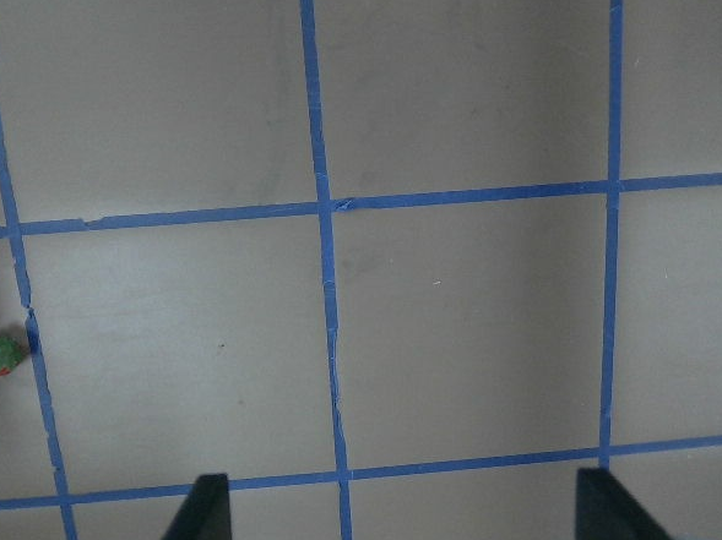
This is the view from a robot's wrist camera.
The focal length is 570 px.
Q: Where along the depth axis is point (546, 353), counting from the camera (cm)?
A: roughly 49.1 cm
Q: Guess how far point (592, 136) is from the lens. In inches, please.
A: roughly 18.0 in
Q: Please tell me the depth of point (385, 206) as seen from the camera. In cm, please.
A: roughly 45.7 cm
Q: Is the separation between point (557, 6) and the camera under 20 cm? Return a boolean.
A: false
